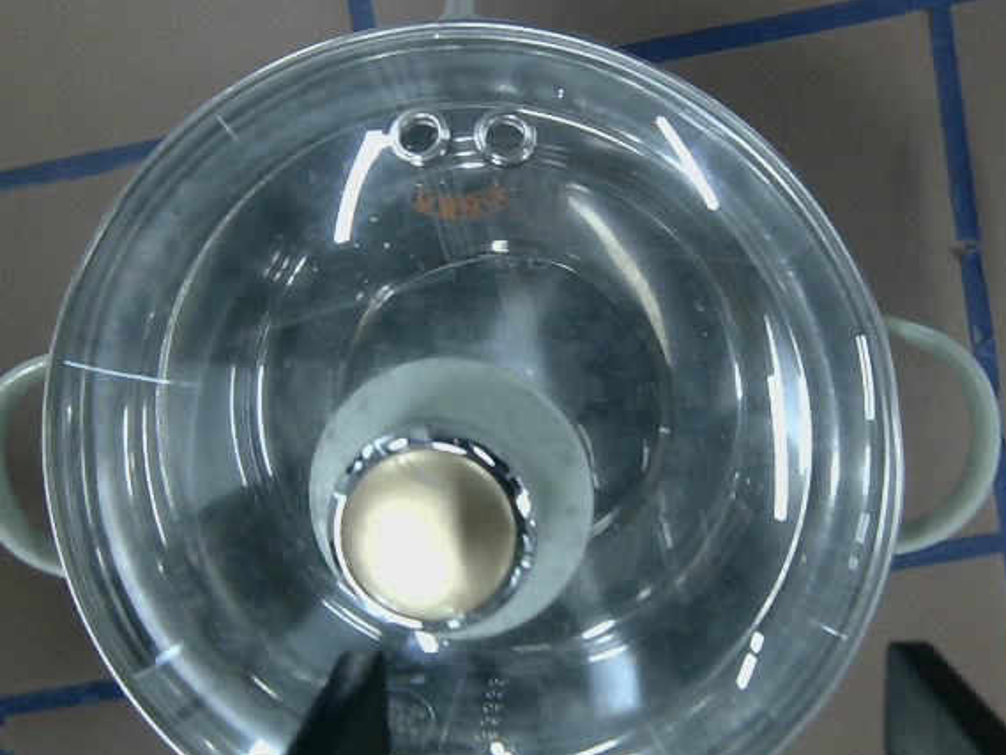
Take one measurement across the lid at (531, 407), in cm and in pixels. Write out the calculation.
Actual size ≈ 23.9 cm
Edge pixels: (48, 403), (893, 410)
Size in the image = sqrt((893 - 48)^2 + (410 - 403)^2) = 845 px
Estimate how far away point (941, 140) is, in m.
0.348
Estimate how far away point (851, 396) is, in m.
0.236
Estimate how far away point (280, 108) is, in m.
0.233
